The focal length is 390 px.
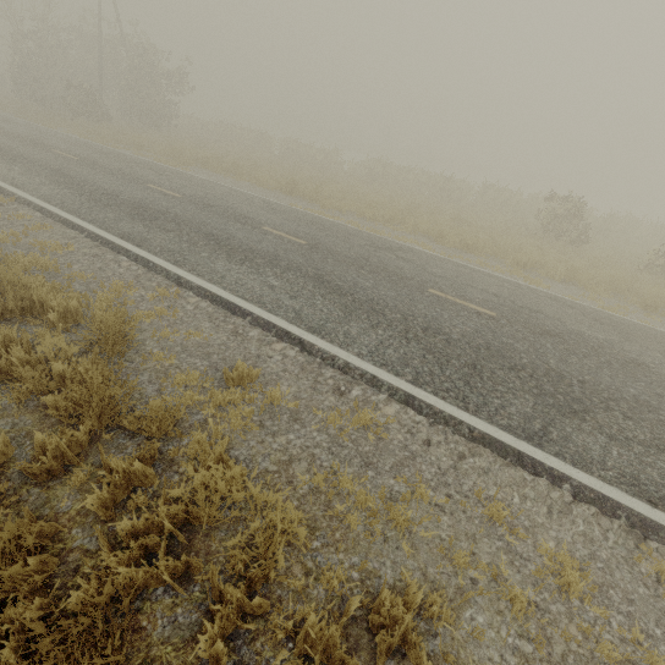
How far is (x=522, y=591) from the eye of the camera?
3.14m

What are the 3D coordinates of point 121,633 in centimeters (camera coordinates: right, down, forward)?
(-143, 204, 277)

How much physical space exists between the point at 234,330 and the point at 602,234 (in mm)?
22602

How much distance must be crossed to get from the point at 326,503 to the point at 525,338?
5.25 meters

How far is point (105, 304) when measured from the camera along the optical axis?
5.90 meters

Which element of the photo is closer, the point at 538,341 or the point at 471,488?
the point at 471,488

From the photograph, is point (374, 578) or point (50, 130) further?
point (50, 130)

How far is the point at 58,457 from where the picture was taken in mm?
3617

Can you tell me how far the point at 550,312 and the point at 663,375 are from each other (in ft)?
8.10

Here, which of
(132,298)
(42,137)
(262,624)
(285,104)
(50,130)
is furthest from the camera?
(285,104)

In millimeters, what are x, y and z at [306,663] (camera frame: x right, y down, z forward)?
(-157, 1997, 2452)

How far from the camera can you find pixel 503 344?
6878 mm

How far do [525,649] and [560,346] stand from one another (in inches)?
215

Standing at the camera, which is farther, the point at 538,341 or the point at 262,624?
the point at 538,341

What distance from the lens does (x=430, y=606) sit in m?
3.13

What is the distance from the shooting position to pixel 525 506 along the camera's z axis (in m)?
4.15

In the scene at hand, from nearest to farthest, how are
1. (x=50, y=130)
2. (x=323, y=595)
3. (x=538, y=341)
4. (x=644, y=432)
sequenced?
1. (x=323, y=595)
2. (x=644, y=432)
3. (x=538, y=341)
4. (x=50, y=130)

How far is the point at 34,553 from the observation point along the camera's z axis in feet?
10.3

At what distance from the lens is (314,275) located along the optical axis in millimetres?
8255

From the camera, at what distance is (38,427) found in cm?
403

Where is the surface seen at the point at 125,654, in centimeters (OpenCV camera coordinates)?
(-136, 212, 269)

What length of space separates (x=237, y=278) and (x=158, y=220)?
3.79m
